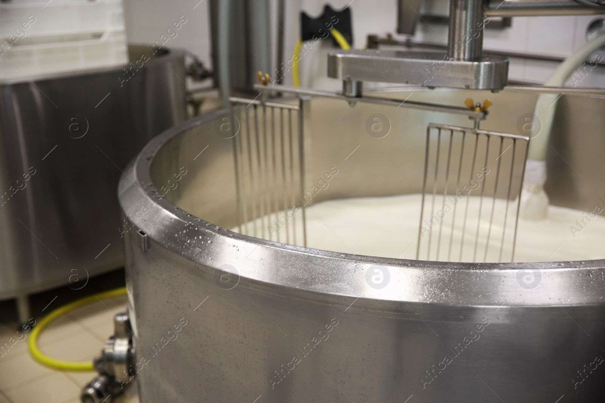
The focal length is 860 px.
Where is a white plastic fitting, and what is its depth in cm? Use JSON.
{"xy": [534, 192], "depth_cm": 211.9}
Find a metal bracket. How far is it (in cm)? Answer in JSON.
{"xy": [419, 68], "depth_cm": 157.0}
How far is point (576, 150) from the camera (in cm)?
211.7
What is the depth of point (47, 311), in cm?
261.1
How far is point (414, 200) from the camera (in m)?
2.25
